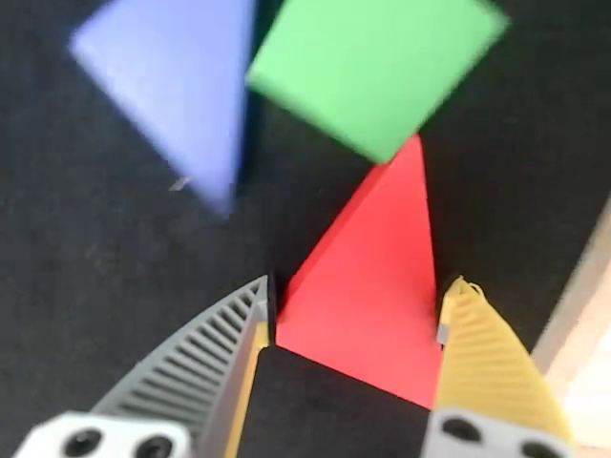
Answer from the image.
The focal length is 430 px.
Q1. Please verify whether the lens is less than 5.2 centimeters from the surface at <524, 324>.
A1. No.

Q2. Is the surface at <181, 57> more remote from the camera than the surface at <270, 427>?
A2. No.

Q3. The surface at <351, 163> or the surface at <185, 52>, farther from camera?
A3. surface at <351, 163>

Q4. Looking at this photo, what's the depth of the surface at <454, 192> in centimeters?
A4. 10.4

